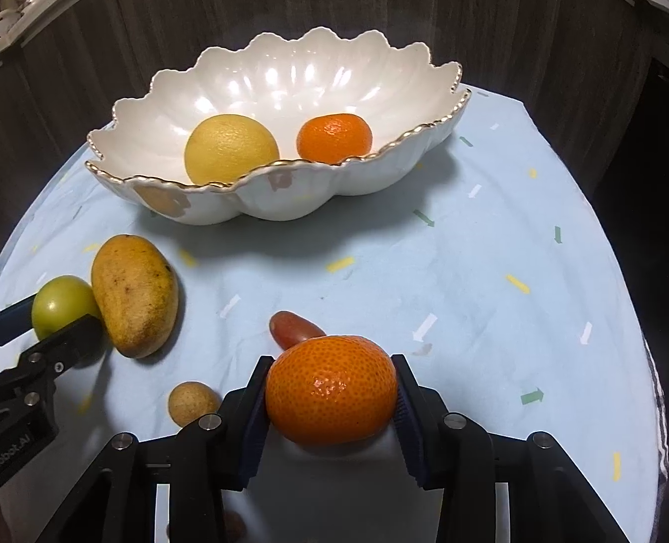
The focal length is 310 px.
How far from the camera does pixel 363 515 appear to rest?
9.1 cm

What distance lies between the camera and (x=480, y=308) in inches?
5.44

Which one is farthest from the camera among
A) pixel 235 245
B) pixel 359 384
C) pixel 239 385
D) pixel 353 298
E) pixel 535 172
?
pixel 535 172

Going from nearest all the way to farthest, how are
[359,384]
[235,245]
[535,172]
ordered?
[359,384], [235,245], [535,172]

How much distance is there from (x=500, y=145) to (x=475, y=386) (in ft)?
0.67

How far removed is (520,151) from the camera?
0.699 feet

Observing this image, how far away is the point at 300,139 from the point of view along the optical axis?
17.7cm

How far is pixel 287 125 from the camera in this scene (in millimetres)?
244

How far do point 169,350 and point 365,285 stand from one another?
4.09 inches

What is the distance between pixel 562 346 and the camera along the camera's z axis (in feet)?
0.40

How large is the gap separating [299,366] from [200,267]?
105 mm

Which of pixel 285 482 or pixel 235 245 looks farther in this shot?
pixel 235 245

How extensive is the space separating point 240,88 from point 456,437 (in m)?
0.33

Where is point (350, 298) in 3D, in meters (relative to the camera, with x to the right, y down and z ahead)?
(0.008, 0.013, 0.147)

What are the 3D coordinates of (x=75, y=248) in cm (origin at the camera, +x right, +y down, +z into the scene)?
(-20.7, -2.1, 18.1)

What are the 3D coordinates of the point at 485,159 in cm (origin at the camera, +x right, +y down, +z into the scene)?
(11.7, -8.8, 20.9)

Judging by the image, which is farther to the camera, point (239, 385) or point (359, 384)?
point (239, 385)

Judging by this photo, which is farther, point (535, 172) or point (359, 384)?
point (535, 172)

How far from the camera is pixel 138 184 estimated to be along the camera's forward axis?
110 mm

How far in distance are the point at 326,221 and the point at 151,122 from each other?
7.75 inches

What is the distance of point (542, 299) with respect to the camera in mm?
137

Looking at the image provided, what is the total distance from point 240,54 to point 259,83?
0.05 metres

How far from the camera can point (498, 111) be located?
252mm
